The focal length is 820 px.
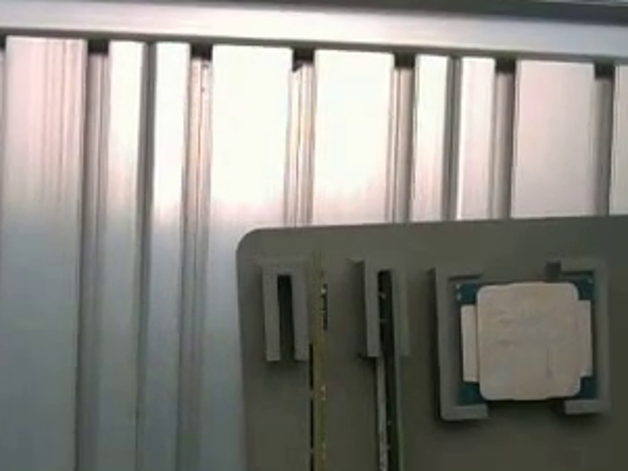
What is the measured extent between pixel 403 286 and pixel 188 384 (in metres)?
0.092

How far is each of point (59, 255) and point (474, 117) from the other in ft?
0.559

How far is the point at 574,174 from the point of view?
1.093 ft

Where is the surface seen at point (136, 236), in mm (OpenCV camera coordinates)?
(-69, 1, 319)

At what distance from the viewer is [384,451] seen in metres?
0.294

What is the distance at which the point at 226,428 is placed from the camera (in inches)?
12.24

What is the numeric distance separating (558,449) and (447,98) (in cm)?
14.3

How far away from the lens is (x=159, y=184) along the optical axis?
1.057 feet

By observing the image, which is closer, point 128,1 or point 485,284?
point 485,284

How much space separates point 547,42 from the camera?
1.111 ft

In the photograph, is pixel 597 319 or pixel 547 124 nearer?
pixel 597 319

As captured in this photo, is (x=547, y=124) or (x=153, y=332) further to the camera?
(x=547, y=124)

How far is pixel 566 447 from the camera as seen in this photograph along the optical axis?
0.311 metres

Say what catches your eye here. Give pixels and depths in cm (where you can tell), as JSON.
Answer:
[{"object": "ram", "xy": [320, 461]}, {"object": "CPU", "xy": [526, 346], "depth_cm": 30.1}]

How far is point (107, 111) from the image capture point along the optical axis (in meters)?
0.325

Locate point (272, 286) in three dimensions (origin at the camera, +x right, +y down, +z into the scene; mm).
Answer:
(-15, 19, 293)

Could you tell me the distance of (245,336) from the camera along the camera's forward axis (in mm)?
307
